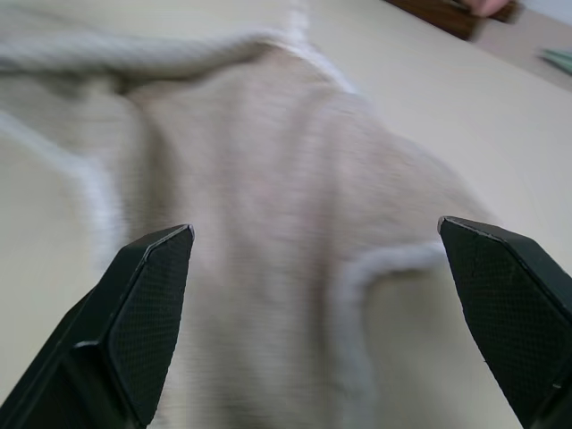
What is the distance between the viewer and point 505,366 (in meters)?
0.072

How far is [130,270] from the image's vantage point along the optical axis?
68 mm

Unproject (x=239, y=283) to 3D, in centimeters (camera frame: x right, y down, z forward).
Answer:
(-1.6, 2.7, 13.7)

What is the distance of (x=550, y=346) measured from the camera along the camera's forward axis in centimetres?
6.0

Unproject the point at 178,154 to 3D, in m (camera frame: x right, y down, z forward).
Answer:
(-0.054, -0.031, 0.185)

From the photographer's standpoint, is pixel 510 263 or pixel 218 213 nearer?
pixel 510 263

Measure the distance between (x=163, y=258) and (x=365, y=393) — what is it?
0.261 feet

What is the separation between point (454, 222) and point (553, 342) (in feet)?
0.134

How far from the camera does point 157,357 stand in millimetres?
74

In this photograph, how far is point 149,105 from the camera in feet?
0.690

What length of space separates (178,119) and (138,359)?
166mm

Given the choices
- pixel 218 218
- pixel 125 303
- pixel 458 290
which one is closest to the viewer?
pixel 125 303

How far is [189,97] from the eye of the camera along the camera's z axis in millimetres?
223

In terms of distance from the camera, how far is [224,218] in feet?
0.526

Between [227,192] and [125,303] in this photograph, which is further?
[227,192]

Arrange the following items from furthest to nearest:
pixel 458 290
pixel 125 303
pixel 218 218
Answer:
1. pixel 218 218
2. pixel 458 290
3. pixel 125 303

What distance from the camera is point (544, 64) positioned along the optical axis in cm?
37.5

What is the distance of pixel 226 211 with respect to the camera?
6.43 inches

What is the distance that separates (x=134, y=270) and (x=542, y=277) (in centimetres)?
7.7

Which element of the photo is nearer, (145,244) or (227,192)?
(145,244)

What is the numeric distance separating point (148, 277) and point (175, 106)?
167mm

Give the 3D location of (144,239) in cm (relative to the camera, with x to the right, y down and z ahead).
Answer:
(-3.2, 0.6, 8.2)

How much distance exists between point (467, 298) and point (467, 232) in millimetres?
16
